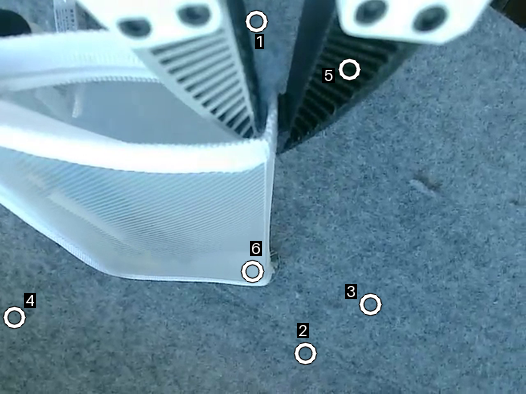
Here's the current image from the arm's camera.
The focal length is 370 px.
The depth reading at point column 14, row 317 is 29.3 centimeters.
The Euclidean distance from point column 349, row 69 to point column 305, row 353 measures 28.0 centimeters.
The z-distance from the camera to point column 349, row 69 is 9.4 centimeters.
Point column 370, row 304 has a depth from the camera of 31.7 centimeters.
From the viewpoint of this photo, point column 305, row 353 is 31.8 centimeters away.
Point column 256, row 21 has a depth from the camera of 28.0 centimeters.
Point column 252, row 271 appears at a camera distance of 29.9 centimeters.
